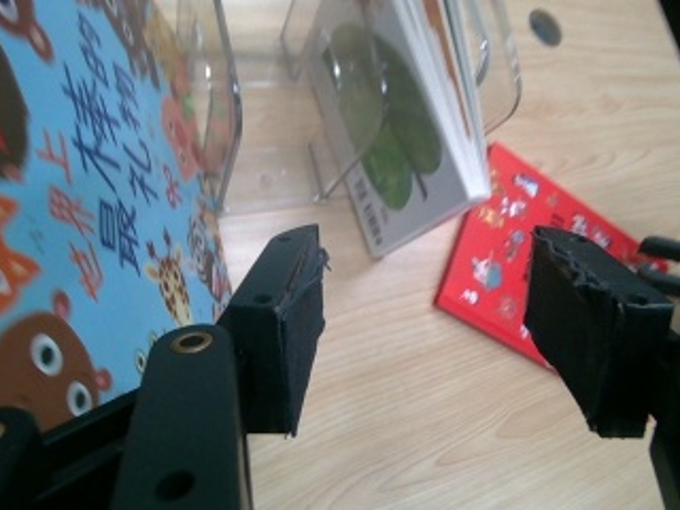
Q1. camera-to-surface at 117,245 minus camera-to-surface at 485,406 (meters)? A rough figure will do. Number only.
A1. -0.20

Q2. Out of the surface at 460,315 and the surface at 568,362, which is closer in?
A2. surface at 568,362

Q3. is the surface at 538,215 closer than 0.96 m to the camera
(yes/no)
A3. yes

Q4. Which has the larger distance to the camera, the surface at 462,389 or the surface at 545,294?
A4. surface at 462,389

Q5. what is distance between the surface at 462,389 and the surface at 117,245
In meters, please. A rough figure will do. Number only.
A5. 0.28

